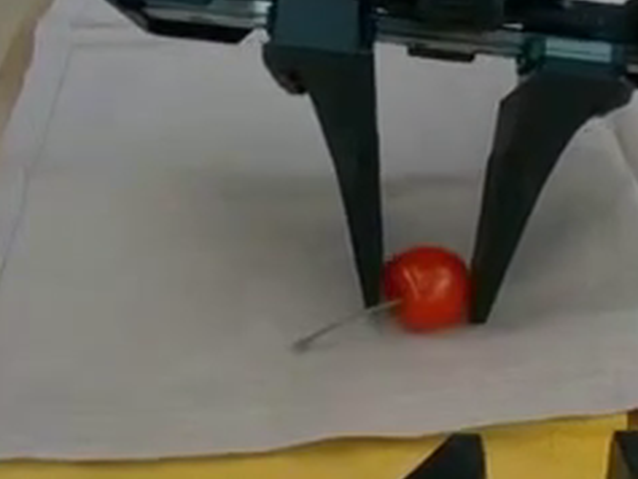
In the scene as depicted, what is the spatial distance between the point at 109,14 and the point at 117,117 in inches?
3.34

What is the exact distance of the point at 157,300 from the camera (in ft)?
0.889

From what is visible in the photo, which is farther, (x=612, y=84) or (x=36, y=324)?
(x=36, y=324)

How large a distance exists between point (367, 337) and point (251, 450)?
0.050 metres

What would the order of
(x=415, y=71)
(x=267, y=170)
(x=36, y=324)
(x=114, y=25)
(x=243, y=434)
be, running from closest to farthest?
(x=243, y=434) → (x=36, y=324) → (x=267, y=170) → (x=415, y=71) → (x=114, y=25)

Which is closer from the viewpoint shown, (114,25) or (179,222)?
(179,222)

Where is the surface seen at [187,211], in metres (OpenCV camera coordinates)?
(-0.042, -0.009, 0.305)

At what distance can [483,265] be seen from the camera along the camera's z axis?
0.248 m

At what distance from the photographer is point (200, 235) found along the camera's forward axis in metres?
0.295

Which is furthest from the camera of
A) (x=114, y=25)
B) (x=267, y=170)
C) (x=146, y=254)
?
(x=114, y=25)

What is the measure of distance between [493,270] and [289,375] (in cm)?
6.5

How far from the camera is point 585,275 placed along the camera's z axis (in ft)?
0.901

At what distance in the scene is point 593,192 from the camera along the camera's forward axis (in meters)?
0.310

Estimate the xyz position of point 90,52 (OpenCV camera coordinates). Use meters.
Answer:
(-0.092, -0.076, 0.389)

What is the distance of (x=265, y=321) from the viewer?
26.2 cm

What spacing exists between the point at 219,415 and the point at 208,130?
139 mm

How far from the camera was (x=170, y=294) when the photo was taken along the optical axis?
27.3cm

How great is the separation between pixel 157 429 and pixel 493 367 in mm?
93

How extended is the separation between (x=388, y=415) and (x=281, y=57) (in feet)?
0.321

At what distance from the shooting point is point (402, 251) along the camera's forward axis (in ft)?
0.853

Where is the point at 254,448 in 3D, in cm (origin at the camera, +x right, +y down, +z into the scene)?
(-1.6, 5.4, 22.7)

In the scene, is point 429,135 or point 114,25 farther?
point 114,25

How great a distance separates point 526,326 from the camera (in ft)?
0.845
